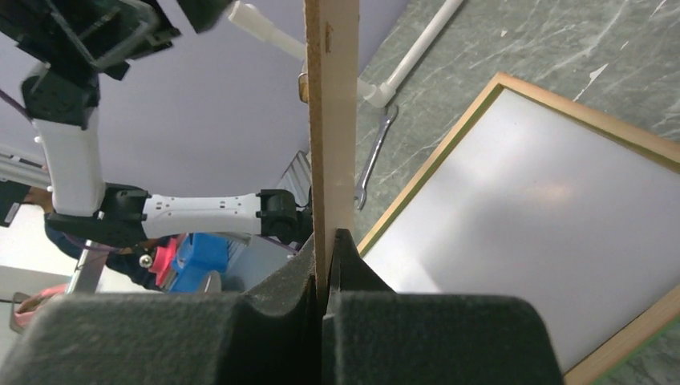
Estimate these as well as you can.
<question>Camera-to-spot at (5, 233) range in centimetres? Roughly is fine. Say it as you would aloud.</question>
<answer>One hundred seventy-four centimetres.</answer>
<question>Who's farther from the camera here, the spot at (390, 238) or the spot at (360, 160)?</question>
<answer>The spot at (360, 160).</answer>
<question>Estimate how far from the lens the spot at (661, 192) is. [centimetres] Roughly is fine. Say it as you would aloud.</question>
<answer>Thirty-two centimetres.</answer>
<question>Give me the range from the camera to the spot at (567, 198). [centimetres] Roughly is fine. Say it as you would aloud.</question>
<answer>Thirty-nine centimetres.</answer>
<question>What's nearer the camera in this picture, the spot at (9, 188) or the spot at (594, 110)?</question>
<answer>The spot at (594, 110).</answer>
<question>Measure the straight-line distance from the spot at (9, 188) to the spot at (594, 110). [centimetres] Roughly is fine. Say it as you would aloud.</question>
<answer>One hundred twenty centimetres.</answer>
